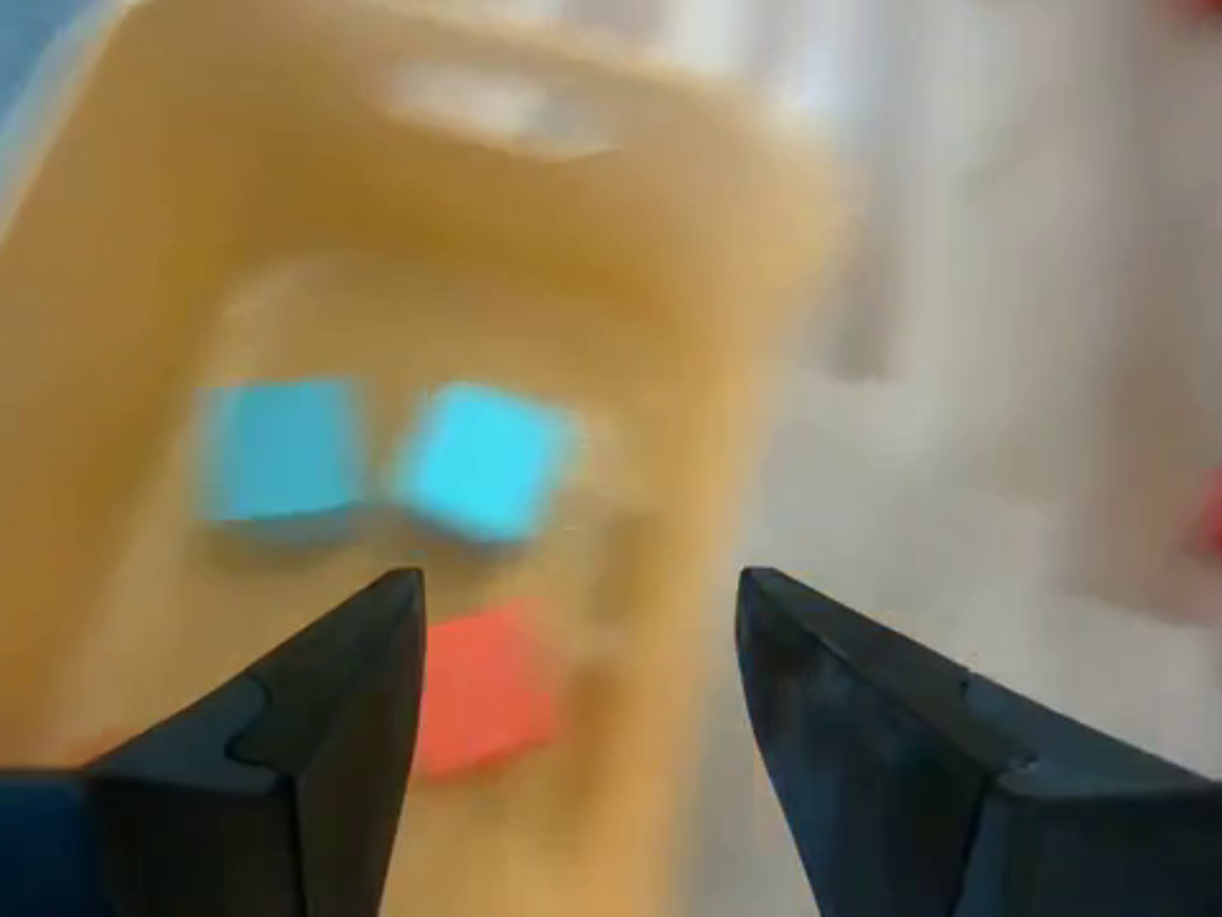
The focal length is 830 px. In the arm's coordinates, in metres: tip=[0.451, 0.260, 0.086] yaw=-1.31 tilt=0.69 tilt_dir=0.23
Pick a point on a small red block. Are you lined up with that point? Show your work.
Small red block: pixel (482, 689)
Where the gripper would land, going straight down: (550, 675)
Offset right in the image: about -0.016 m
Offset up in the image: about -0.006 m
Image right, in the arm's axes = (cos(yaw), sin(yaw)) = (cos(-1.31), sin(-1.31)) = (0.258, -0.966)
Image up, in the arm's axes = (-sin(yaw), cos(yaw)) = (0.966, 0.258)
Move = offset right * image right + offset up * image up = -0.016 * (0.258, -0.966) + (-0.006) * (0.966, 0.258) = (-0.010, 0.014) m
Target = tip + move = (0.451, 0.260) + (-0.010, 0.014) = (0.441, 0.274) m
Length of the move = sqrt((-0.010)^2 + 0.014^2) = 0.017 m
Lined up (within 0.02 m)? 0.017 < 0.02, so yes
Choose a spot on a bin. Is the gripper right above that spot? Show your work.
Bin: pixel (765, 306)
Where the gripper would land, going straight down: (550, 675)
Offset right in the image: about 0.042 m
Offset up in the image: about 0.069 m
Image right, in the arm's axes = (cos(yaw), sin(yaw)) = (cos(-1.31), sin(-1.31)) = (0.258, -0.966)
Image up, in the arm's axes = (-sin(yaw), cos(yaw)) = (0.966, 0.258)
Move = offset right * image right + offset up * image up = 0.042 * (0.258, -0.966) + 0.069 * (0.966, 0.258) = (0.077, -0.023) m
Target = tip + move = (0.451, 0.260) + (0.077, -0.023) = (0.528, 0.237) m
Length of the move = sqrt(0.077^2 + (-0.023)^2) = 0.080 m
Lined up (within 0.02 m)? 0.080 >= 0.02, so no
